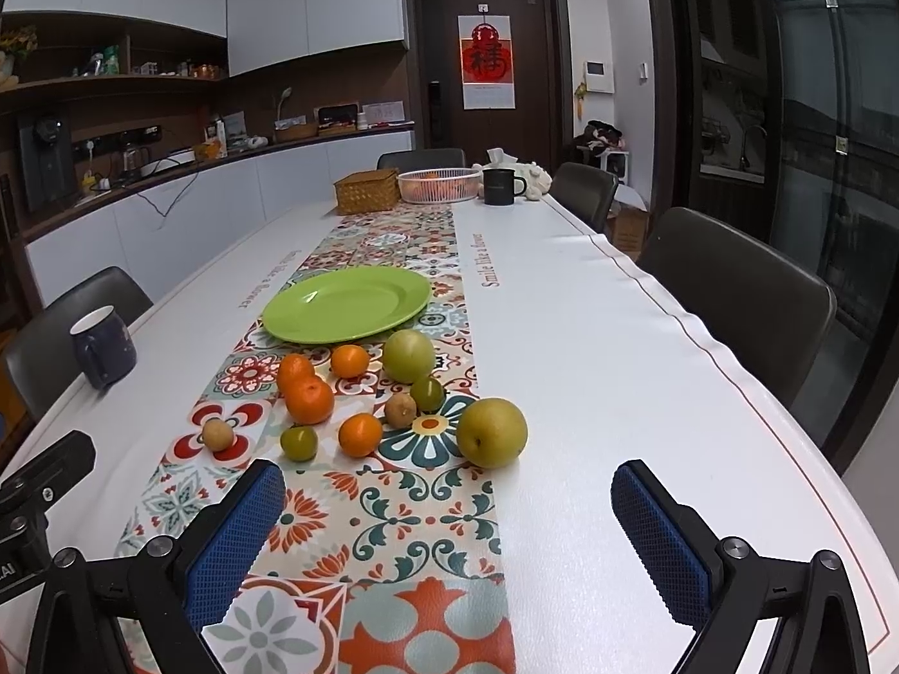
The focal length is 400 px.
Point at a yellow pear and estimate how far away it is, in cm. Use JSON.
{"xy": [491, 433], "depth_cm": 25.1}
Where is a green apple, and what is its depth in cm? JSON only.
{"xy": [409, 355], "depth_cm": 34.7}
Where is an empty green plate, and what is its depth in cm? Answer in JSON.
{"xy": [347, 304], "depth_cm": 51.0}
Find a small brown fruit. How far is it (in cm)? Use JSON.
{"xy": [218, 434], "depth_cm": 28.3}
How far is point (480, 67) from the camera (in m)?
2.05
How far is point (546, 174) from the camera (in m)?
1.11
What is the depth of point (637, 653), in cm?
14.4
